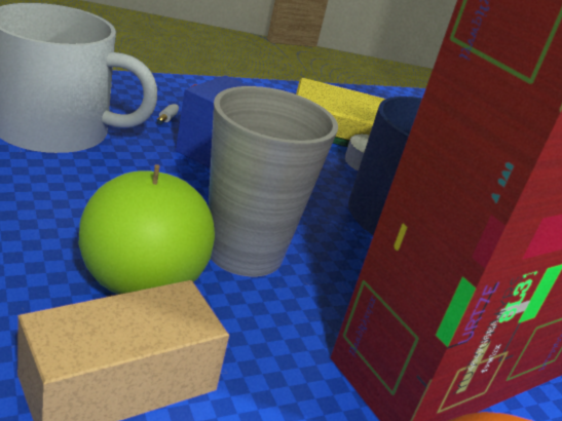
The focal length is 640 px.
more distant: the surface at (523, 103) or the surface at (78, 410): the surface at (78, 410)
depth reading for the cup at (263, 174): 13.3 inches
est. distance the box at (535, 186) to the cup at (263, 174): 5.8 inches
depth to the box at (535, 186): 9.0 inches
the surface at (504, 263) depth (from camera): 9.9 inches
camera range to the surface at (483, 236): 9.6 inches
